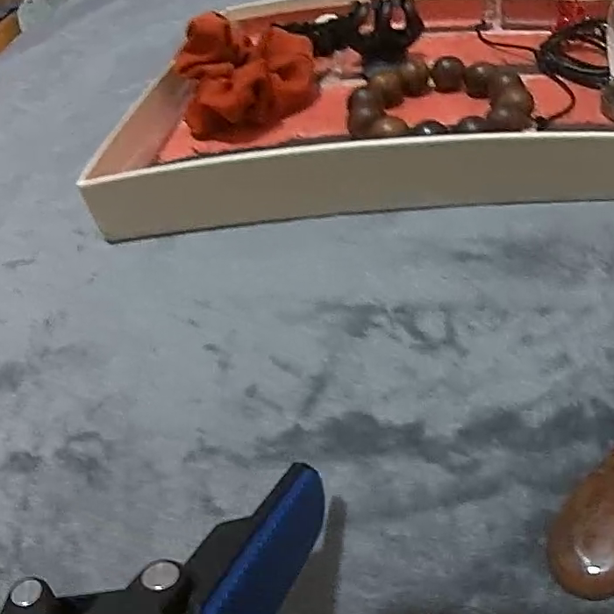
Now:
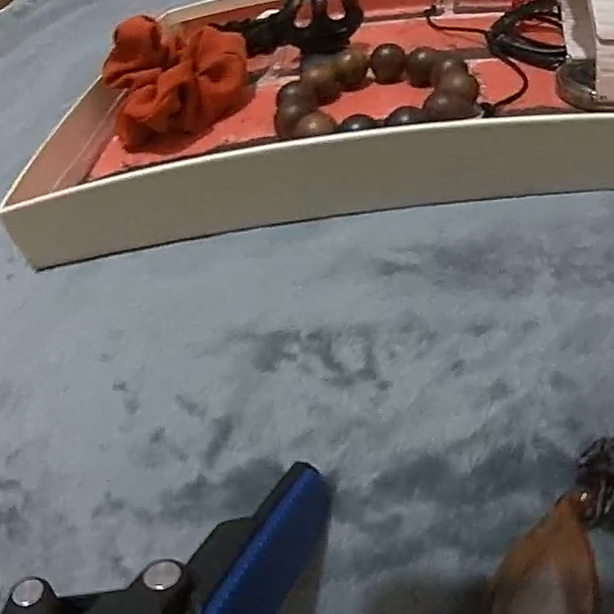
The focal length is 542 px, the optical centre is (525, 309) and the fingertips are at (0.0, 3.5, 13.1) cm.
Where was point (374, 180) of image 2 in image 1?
[444, 179]
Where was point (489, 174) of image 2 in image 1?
[546, 181]
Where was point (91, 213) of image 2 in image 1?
[173, 192]
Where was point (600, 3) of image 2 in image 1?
out of view
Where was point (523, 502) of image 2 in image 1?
[583, 451]
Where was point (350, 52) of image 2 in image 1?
[411, 61]
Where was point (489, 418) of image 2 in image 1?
[554, 383]
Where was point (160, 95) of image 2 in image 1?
[237, 89]
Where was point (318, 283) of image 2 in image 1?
[399, 266]
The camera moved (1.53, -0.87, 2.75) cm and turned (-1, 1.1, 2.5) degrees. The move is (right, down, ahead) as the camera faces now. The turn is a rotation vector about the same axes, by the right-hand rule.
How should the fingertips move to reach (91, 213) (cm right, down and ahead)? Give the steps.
Same point in image 1: (173, 192)
Lens distortion: too large to triangulate
Depth by eye: about 15.1 cm
Right of the camera: about -16.1 cm
Down from the camera: about -3.6 cm
From the fingertips = (right, down, depth) - fingertips = (-16.1, -3.6, 15.1) - (0.0, 3.5, 13.1) = (-16.1, -7.1, 2.0) cm
Between the fingers? no
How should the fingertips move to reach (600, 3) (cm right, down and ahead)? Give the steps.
Same point in image 1: out of view, so can't triangulate
Depth by eye: about 21.6 cm
Right of the camera: about 3.4 cm
Down from the camera: about -13.9 cm
From the fingertips = (right, down, depth) - fingertips = (3.4, -13.9, 21.6) - (0.0, 3.5, 13.1) = (3.4, -17.4, 8.5) cm
Between the fingers? no
